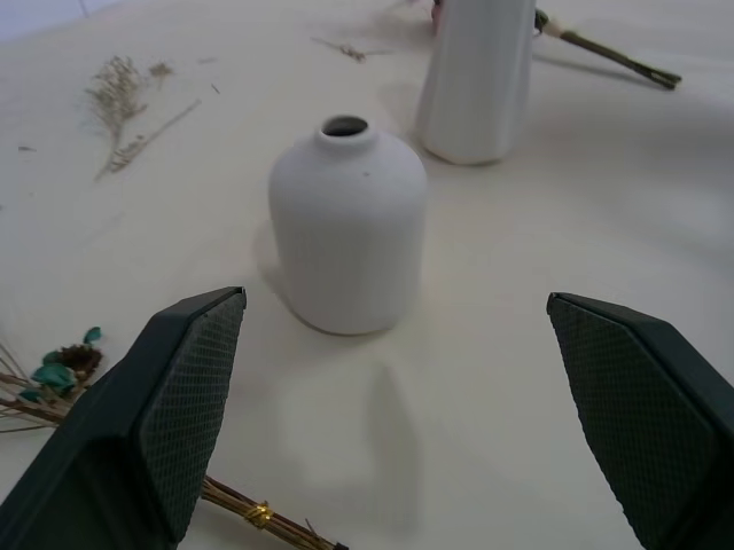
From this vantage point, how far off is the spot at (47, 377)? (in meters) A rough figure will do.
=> It's about 0.17 meters away.
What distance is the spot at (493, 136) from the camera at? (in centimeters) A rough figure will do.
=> Close to 28 centimeters.
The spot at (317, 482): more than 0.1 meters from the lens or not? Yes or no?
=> Yes
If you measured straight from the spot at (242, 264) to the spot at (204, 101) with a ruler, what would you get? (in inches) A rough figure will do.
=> Close to 8 inches.
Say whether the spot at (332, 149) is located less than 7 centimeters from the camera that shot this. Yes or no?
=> No
